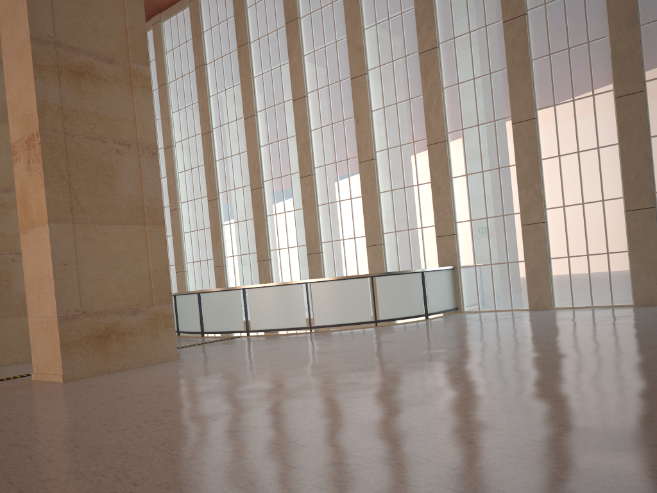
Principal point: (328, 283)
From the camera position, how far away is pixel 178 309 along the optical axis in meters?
22.9

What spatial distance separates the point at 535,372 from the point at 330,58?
19573 mm

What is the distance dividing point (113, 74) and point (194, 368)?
7.55 meters

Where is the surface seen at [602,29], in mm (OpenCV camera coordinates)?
(8546, -7925, 17731)

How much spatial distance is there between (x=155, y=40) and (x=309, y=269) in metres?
16.9

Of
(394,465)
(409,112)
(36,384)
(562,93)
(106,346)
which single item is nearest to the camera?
(394,465)

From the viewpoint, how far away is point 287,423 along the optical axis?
6874 millimetres

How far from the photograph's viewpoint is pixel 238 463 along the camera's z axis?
5515 millimetres

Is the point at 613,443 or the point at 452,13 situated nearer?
the point at 613,443

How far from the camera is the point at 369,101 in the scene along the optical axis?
23253mm

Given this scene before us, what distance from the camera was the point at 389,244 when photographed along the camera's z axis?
76.0 feet

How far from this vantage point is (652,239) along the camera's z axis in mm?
17096

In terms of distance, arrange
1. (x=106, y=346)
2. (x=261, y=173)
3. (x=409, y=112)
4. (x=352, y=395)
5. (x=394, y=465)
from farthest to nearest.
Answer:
(x=261, y=173) > (x=409, y=112) > (x=106, y=346) > (x=352, y=395) > (x=394, y=465)

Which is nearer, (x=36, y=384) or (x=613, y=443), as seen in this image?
(x=613, y=443)

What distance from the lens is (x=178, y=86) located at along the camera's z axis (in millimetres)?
31165

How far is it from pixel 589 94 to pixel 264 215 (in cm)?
1501

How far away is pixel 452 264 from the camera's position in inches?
839

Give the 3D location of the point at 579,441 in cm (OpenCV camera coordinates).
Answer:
(229, 144, 518)

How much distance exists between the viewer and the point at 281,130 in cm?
2651

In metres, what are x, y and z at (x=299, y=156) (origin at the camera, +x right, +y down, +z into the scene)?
(-1.32, -5.75, 25.76)

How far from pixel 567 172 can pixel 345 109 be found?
32.0 ft

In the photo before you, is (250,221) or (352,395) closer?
(352,395)

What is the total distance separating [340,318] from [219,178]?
1396cm
